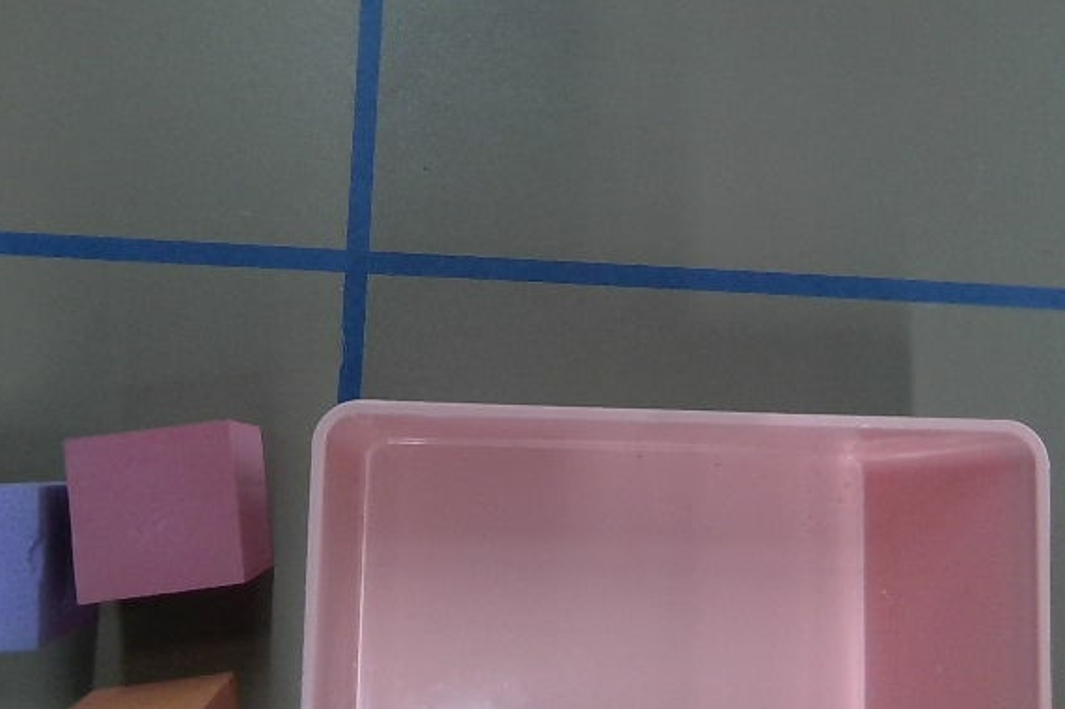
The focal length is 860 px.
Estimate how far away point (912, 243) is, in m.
0.395
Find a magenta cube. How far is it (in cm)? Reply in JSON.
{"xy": [166, 500], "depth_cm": 31.1}
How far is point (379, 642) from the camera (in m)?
0.365
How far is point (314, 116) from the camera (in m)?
0.382
